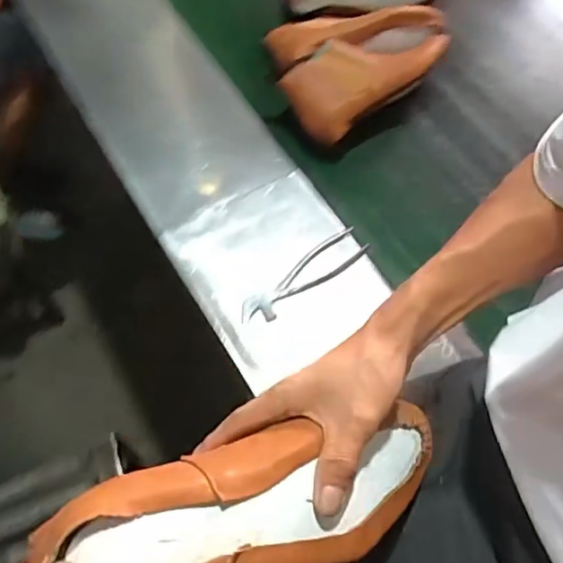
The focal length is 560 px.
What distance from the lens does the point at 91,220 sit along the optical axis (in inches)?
52.48

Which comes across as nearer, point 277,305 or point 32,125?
point 277,305

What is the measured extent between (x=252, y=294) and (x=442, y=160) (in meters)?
0.400

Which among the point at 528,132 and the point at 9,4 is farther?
the point at 9,4

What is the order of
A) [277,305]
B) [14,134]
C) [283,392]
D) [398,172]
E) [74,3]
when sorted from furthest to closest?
[74,3] > [14,134] > [398,172] > [277,305] > [283,392]

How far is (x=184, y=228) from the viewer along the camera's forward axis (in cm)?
77.7

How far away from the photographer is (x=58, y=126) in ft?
3.647

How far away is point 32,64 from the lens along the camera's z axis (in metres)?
1.023

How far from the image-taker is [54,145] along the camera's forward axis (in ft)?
3.776

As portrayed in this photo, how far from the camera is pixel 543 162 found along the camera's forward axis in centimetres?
41.0

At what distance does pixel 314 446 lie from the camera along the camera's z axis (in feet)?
1.261

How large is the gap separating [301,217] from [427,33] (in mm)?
413

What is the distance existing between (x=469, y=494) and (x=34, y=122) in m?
1.014

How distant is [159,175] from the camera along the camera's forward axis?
816 millimetres

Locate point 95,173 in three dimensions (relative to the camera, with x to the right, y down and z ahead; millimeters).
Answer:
(-402, -235, 1237)

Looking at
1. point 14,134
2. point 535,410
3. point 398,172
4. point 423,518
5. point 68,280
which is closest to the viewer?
point 535,410

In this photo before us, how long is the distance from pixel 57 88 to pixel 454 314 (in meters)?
0.920

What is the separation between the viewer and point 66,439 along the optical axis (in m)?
1.331

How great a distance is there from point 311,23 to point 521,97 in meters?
0.382

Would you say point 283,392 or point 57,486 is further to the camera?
point 57,486

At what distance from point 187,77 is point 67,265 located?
58.6 cm

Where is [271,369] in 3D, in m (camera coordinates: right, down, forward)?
(-0.012, 0.106, 0.679)

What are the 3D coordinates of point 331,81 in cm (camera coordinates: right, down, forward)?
(7.6, -30.1, 83.6)
